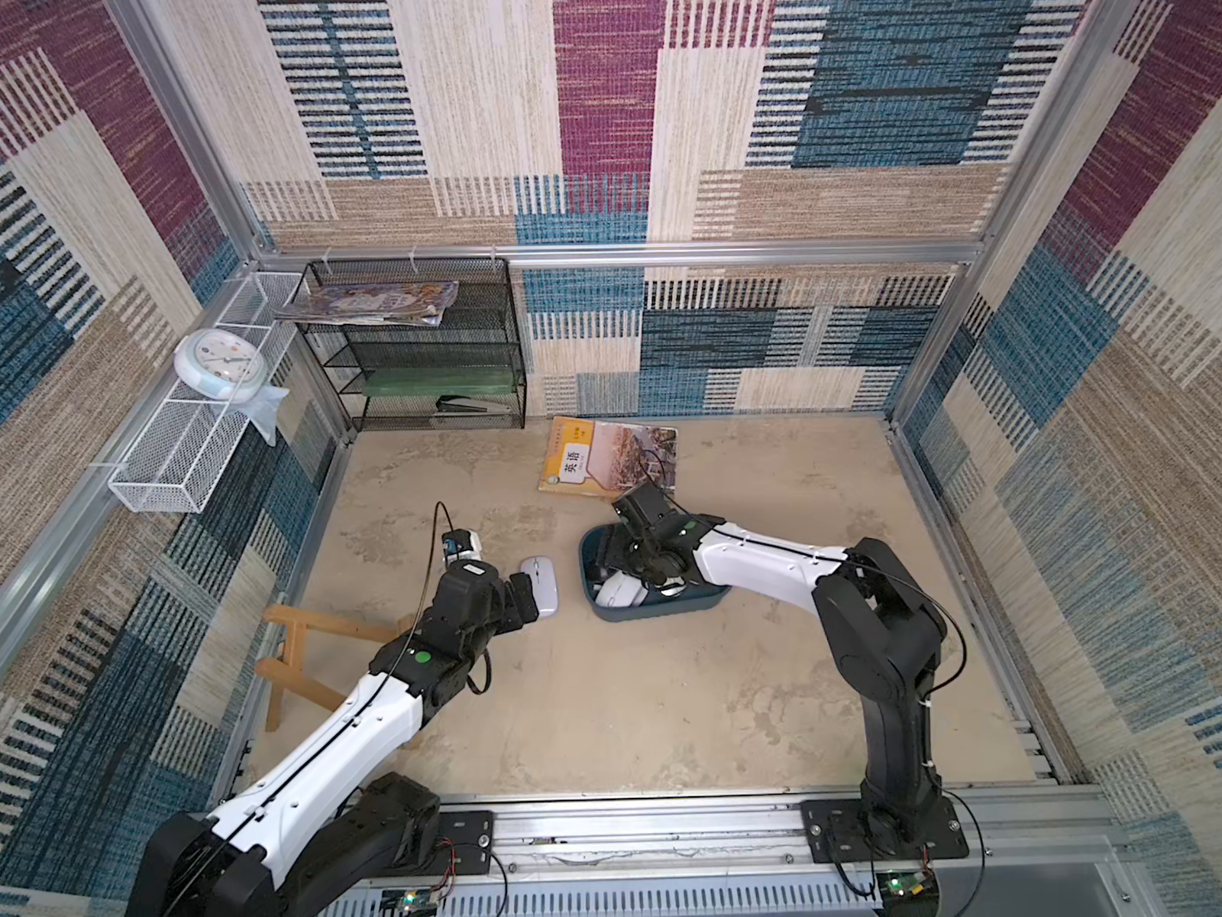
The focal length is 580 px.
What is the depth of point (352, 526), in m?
1.08
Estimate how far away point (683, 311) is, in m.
1.07
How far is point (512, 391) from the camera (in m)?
1.02
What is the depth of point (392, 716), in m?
0.53
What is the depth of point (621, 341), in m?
1.11
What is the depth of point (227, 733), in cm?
87.6
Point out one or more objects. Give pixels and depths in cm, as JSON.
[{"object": "black stapler", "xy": [447, 403], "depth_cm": 111.4}, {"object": "wooden stand", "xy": [288, 670], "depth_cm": 68.5}, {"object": "magazine on shelf", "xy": [422, 302], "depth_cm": 88.7}, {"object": "white round clock", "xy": [214, 364], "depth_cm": 76.1}, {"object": "black mesh desk shelf", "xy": [398, 342], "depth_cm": 110.7}]
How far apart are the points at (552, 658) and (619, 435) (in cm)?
47.4
